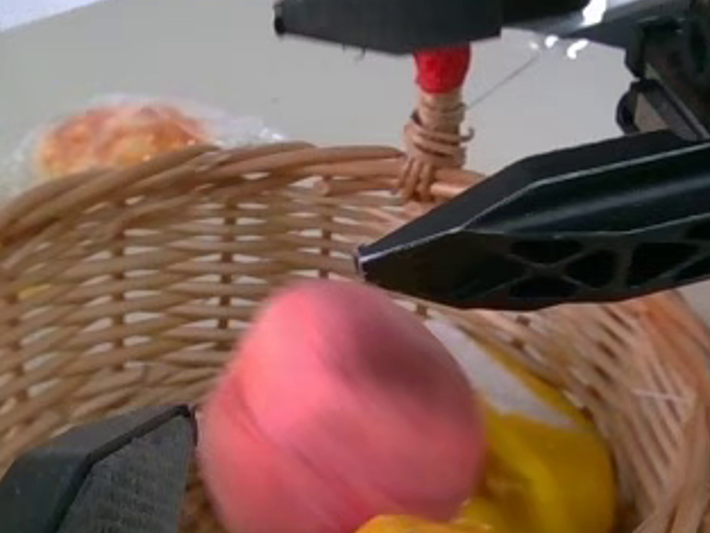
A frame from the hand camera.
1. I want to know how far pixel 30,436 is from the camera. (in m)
I'd say 0.252 metres.
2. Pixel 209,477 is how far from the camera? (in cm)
Maybe 20.2 centimetres.
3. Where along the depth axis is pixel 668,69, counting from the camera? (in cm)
Its depth is about 18.5 centimetres.
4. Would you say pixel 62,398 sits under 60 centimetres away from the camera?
yes
